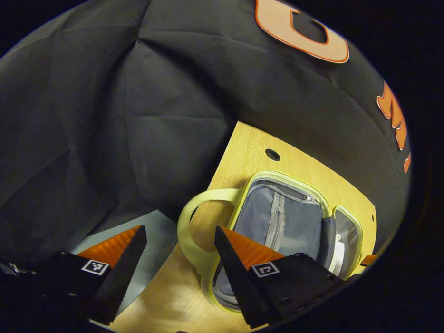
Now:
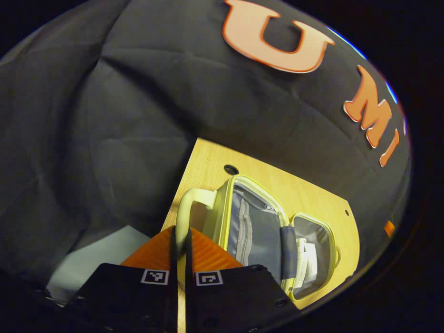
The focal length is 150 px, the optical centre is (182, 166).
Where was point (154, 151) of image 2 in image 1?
[193, 131]
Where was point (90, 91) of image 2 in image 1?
[129, 69]
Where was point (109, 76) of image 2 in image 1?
[147, 56]
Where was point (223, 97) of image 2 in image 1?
[264, 79]
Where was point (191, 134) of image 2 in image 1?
[231, 116]
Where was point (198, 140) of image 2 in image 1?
[238, 123]
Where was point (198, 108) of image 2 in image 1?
[240, 89]
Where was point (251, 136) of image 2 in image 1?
[293, 122]
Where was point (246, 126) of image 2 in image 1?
[287, 111]
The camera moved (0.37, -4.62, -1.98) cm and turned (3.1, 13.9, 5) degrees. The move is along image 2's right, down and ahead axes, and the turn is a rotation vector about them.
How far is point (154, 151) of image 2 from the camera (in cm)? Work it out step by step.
Match in image 1: (193, 131)
Lens distortion: too large to triangulate
Estimated depth ≈ 52.8 cm
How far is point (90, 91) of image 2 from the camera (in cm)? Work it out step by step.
Match in image 1: (129, 69)
Lens distortion: too large to triangulate
Estimated depth ≈ 33.4 cm
